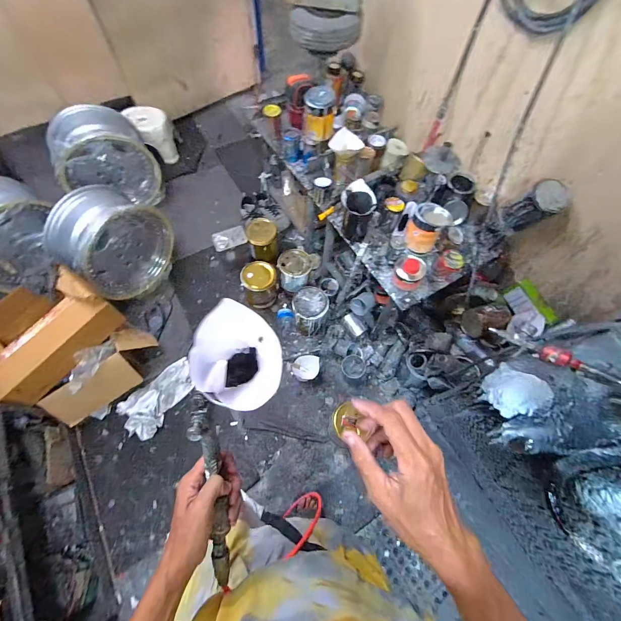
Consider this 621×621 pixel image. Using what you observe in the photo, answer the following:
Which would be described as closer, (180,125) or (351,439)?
(351,439)

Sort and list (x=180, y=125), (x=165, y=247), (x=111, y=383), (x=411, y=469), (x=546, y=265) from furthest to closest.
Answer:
(x=180, y=125), (x=165, y=247), (x=111, y=383), (x=546, y=265), (x=411, y=469)

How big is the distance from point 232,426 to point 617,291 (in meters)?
1.421

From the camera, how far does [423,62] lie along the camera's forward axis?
110.5 cm

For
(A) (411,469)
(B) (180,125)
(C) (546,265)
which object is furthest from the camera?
(B) (180,125)

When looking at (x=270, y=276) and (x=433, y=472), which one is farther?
(x=270, y=276)

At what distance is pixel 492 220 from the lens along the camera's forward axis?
1042 millimetres

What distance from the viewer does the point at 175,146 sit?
1.947 metres

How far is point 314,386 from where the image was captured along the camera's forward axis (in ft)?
4.662

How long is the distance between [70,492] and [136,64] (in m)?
2.203

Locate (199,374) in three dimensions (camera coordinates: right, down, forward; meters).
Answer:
(-0.112, 0.065, 0.314)

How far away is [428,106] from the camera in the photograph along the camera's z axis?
114.9cm

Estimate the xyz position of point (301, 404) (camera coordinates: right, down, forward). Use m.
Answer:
(-0.039, 0.411, 1.359)

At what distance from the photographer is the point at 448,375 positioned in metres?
1.133

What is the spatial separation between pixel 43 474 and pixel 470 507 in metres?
1.596

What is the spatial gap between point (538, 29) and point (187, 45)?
6.498ft

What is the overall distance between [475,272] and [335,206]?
54.6cm

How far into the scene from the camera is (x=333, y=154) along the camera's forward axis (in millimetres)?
1155

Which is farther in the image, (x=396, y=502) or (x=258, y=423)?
(x=258, y=423)

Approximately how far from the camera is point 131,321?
1.425 meters

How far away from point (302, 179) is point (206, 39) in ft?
4.968

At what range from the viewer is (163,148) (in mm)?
1835

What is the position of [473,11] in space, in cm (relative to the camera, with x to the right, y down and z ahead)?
(47.0, -86.1, 89.7)
